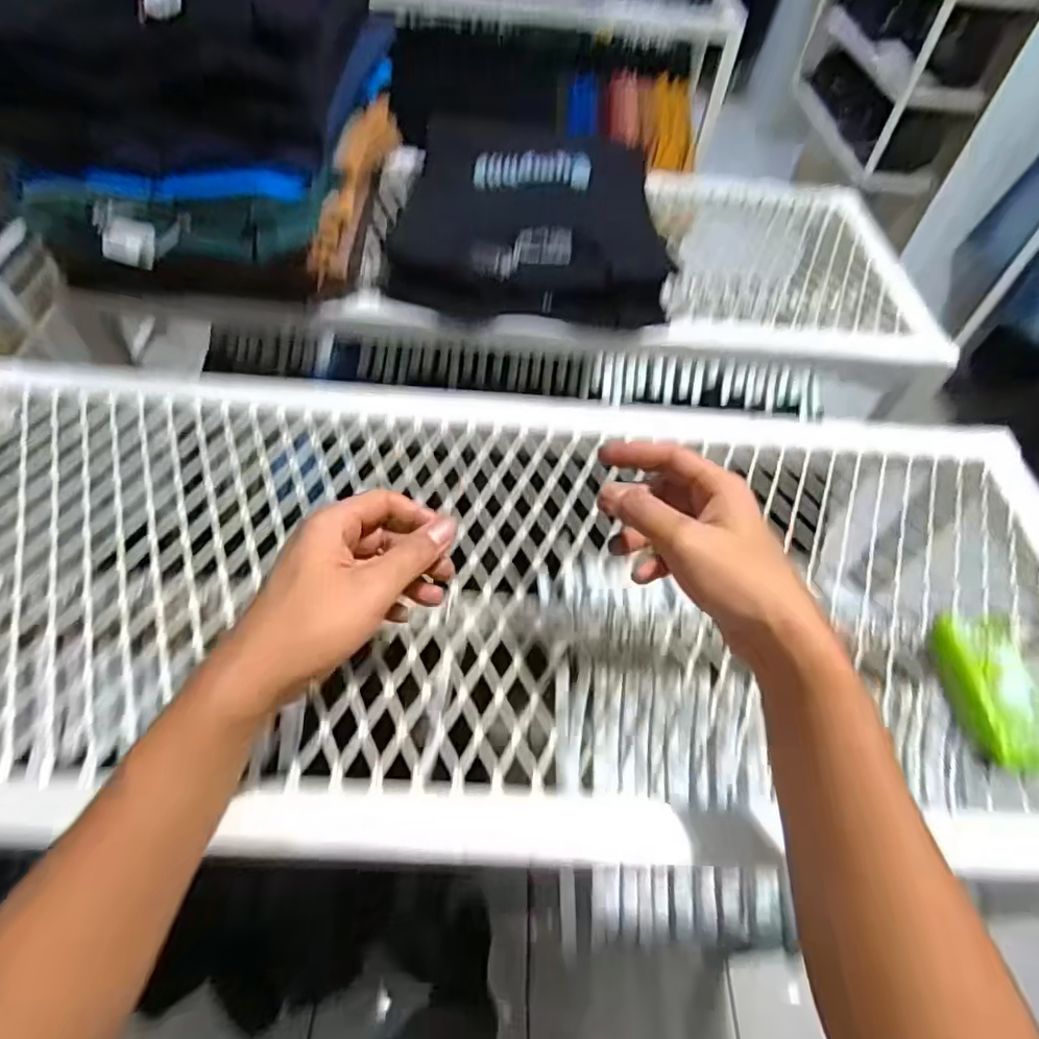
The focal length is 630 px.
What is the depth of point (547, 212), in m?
0.709
